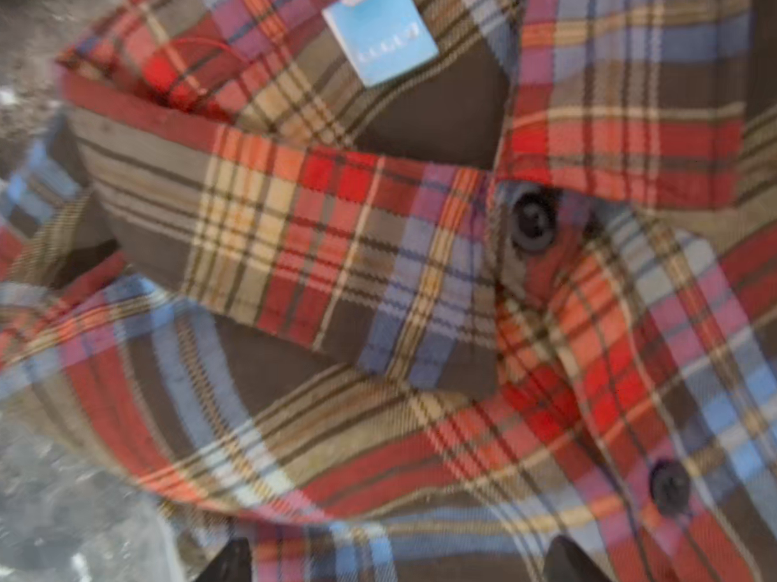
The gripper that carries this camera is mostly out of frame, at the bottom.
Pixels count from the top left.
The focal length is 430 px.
Q: in the tool frame, how should the end effector translate to align with the plaid shirt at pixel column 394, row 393? Roughly is fine.

1 mm left, 19 mm up

How far forward must the end effector still travel before its fingertips draw level with the plaid shirt? Roughly is fine.

33 mm

